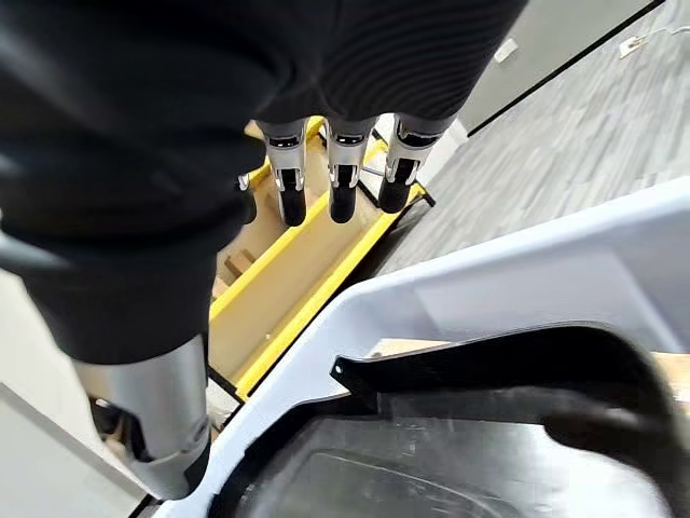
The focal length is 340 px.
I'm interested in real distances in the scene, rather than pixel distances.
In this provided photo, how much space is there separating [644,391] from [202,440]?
17.8cm

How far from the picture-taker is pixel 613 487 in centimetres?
13.4

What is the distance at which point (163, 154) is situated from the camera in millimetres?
51

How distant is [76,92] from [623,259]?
26.4 centimetres

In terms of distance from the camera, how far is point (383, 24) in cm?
6.0

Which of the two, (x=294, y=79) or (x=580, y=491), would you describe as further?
(x=580, y=491)

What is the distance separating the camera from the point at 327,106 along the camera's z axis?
8.5cm

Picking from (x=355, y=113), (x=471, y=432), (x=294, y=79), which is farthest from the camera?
(x=471, y=432)

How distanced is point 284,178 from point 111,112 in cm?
12.8

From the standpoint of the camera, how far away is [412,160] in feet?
0.479

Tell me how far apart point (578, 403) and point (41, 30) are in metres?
0.216

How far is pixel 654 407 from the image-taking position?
138 mm

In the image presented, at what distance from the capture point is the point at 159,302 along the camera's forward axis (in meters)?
0.068

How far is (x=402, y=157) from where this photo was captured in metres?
0.146

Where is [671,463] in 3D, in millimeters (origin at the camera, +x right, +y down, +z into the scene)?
(128, 71, 125)

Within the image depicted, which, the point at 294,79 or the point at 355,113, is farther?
the point at 355,113

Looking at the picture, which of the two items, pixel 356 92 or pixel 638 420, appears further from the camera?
pixel 638 420

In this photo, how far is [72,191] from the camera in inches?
1.98

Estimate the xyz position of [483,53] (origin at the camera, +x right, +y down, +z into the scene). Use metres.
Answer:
(0.032, -0.046, 0.070)

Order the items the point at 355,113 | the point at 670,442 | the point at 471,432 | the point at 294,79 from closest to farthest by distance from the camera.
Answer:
the point at 294,79 < the point at 355,113 < the point at 670,442 < the point at 471,432

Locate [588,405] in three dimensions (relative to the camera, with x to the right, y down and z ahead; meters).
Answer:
(0.122, 0.061, 0.160)
